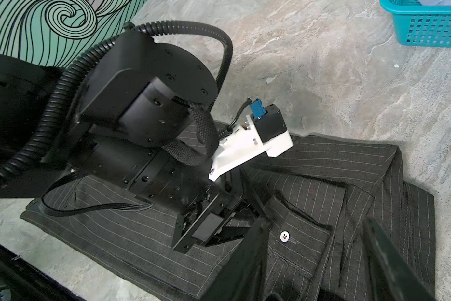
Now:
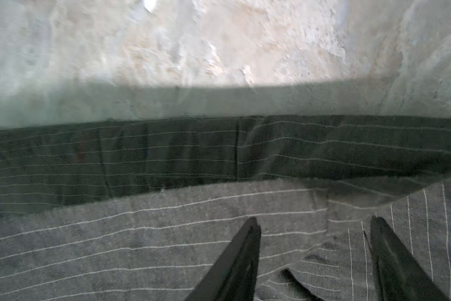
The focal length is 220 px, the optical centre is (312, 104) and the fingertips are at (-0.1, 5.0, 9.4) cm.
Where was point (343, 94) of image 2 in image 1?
[347, 138]
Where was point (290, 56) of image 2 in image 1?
[326, 118]
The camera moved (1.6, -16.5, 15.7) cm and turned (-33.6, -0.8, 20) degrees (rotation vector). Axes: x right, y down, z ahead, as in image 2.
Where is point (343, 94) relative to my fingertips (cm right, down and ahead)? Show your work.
Same point in image 1: (347, 138)
Lens distortion: small
Corrected for the turn = (347, 138) rotated by (33.6, 0.8, -20) degrees = (340, -12)
Disparity in y = -12 - 94 = -106 px
Pixels from centre = -12 - 104 = -116 px
Depth = (focal length · move down - pixels from centre · move ahead) / disparity = (220 · (-16.5) - (-116) · 15.7) / (-106) = (-3630 - (-1821.2)) / (-106) = -1808.8 / (-106) = 17.1 cm
Right of the camera = (x - centre x) · depth / focal length = (343 - 312) · 17.1 / 220 = 2.4 cm
Down from the camera = (y - centre y) · depth / focal length = (94 - 104) · 17.1 / 220 = -0.8 cm
From the fingertips = (right, down, depth) - fingertips = (2.4, -0.8, 17.1) - (-0.1, 5.0, 9.4) = (2.5, -5.8, 7.7) cm
Between the fingers? no
